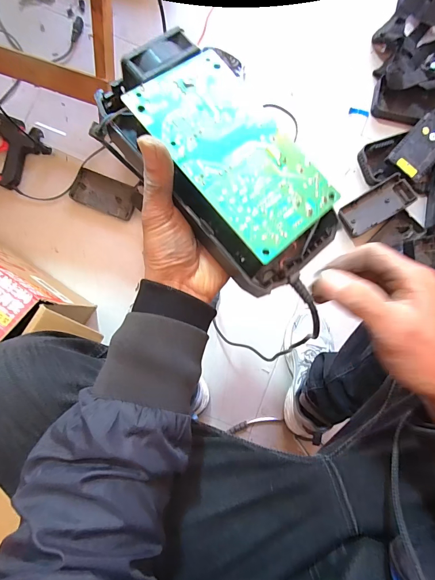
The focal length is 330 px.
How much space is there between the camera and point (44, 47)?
31.94 inches

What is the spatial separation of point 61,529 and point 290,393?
57.7cm

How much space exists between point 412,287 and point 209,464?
0.803ft

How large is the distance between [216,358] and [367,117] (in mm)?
712

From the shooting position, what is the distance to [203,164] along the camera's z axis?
0.777 ft

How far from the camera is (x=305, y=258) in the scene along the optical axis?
274 millimetres

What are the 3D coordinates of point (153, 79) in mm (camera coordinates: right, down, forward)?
(-48, -157, 243)

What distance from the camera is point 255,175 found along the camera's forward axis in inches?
9.64

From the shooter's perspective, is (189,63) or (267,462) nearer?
(189,63)

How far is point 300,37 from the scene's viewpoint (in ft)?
2.795

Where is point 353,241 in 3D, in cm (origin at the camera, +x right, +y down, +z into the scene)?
(34.3, -12.1, 82.3)

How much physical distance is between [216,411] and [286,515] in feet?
1.568

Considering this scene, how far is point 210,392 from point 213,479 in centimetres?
46.8

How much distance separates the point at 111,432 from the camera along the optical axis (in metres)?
0.234

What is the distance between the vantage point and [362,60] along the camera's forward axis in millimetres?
833

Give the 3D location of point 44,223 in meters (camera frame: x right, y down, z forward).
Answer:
(-0.418, -0.160, 0.787)

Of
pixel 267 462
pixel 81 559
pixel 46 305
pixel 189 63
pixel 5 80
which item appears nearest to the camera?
pixel 81 559

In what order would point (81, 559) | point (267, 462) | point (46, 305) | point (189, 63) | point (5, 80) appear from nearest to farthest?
point (81, 559) → point (189, 63) → point (267, 462) → point (46, 305) → point (5, 80)

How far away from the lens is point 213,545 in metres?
0.305

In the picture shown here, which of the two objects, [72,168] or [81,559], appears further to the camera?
[72,168]

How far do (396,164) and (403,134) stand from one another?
3.23 inches

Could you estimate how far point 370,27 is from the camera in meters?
0.842

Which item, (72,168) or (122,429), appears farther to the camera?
(72,168)
